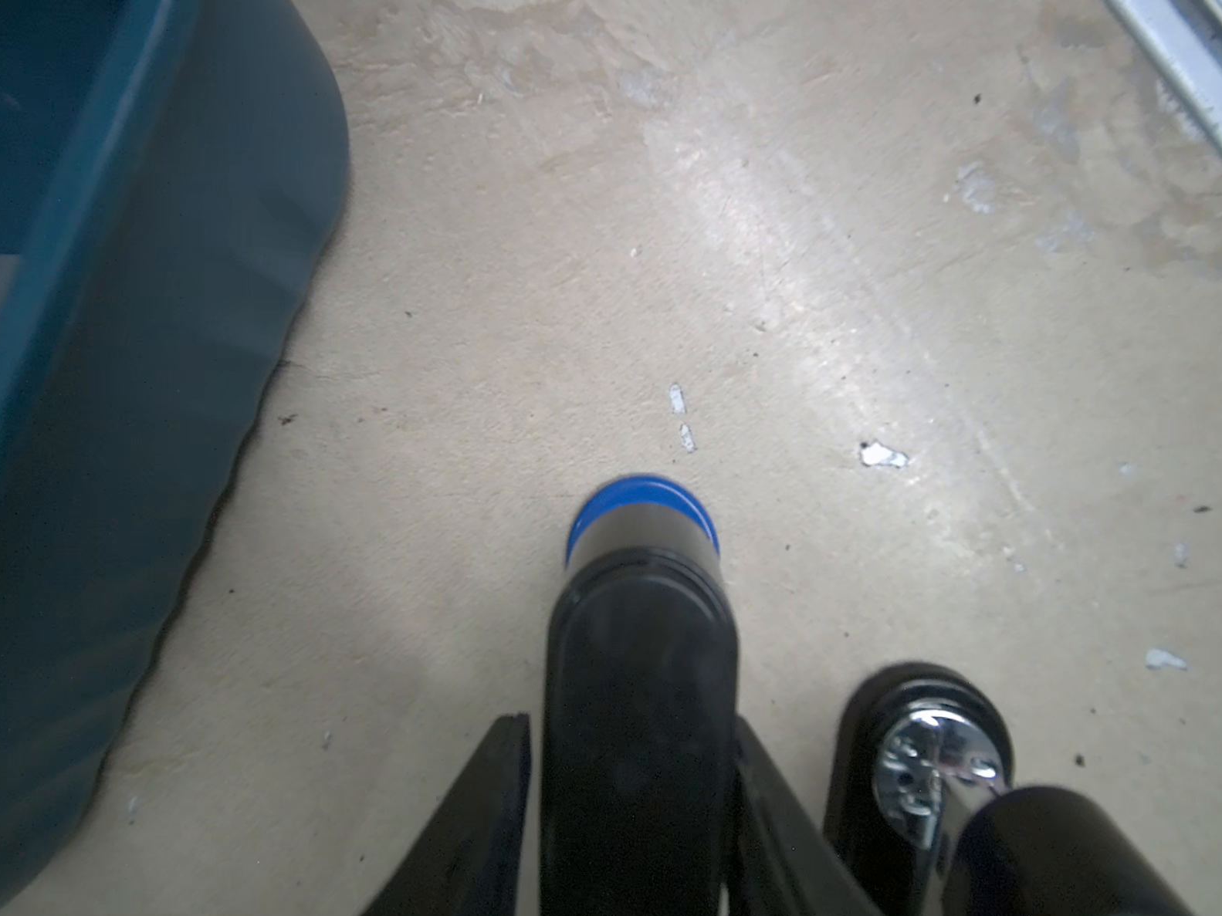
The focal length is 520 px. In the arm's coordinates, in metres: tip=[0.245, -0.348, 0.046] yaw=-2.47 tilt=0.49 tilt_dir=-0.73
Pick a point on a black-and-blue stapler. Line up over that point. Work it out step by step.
Black-and-blue stapler: at (642, 633)
Going straight down, the gripper lands at: (615, 746)
Gap right in the picture ≈ 0.006 m
Gap up in the picture ≈ 0.026 m
Picture right, in the arm's axes = (cos(yaw), sin(yaw)) = (cos(-2.47), sin(-2.47)) = (-0.783, -0.622)
Picture up, in the arm's axes = (-sin(yaw), cos(yaw)) = (0.622, -0.783)
Move = gap right · picture right + gap up · picture up = 0.006 · (-0.783, -0.622) + 0.026 · (0.622, -0.783) = (0.011, -0.024) m
Goal = tip + move = (0.245, -0.348) + (0.011, -0.024) = (0.256, -0.372) m
Distance to move = √(0.011² + (-0.024)²) = 0.026 m
Lined up before moving (within 0.02 m)? 0.026 ≥ 0.02, so no
